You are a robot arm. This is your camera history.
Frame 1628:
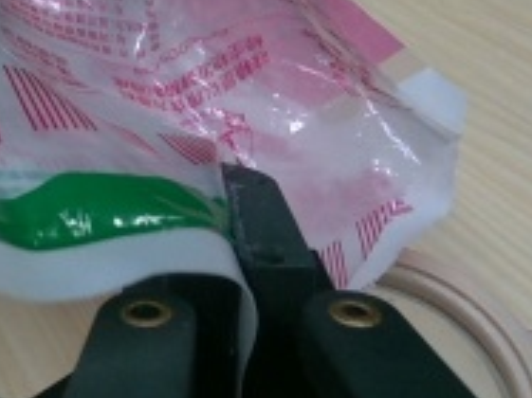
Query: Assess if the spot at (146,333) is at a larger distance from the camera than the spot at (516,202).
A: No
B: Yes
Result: A: No
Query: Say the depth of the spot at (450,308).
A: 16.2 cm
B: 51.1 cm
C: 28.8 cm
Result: A: 16.2 cm
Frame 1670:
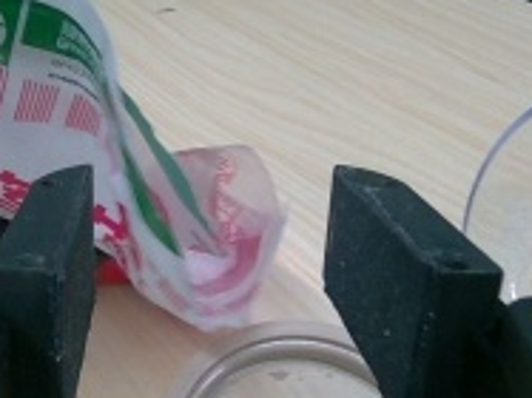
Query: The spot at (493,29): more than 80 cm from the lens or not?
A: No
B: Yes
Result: A: No
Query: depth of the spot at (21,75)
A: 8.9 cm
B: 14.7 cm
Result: B: 14.7 cm
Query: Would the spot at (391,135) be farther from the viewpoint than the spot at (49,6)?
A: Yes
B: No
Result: A: Yes
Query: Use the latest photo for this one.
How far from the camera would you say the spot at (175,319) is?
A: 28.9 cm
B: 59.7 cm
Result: A: 28.9 cm
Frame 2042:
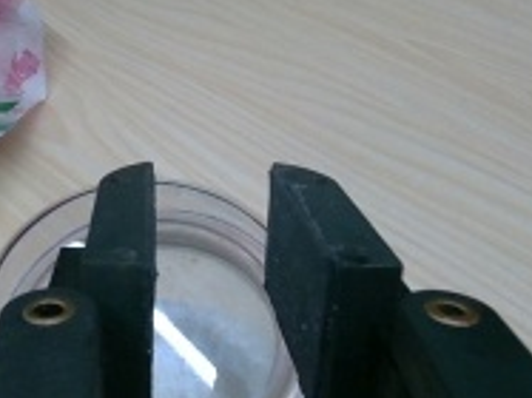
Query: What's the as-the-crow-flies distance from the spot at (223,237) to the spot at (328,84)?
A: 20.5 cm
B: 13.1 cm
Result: A: 20.5 cm
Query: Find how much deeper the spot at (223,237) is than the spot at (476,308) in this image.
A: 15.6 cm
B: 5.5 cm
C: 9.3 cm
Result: C: 9.3 cm
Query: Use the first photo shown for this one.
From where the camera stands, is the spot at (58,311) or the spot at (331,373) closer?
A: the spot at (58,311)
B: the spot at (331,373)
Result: B: the spot at (331,373)
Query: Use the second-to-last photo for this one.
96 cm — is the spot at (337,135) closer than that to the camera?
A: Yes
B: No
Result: A: Yes
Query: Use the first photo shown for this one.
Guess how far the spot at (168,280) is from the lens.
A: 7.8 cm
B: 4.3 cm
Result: A: 7.8 cm
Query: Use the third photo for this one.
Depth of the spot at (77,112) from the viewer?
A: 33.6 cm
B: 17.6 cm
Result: A: 33.6 cm
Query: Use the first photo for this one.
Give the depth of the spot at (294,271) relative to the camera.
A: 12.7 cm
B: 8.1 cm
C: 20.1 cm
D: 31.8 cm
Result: B: 8.1 cm
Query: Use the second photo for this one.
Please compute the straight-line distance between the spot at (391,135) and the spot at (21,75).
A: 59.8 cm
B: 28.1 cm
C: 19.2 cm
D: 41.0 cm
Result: B: 28.1 cm
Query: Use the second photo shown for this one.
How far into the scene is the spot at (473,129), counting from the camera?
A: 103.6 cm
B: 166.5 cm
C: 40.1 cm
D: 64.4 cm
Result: C: 40.1 cm
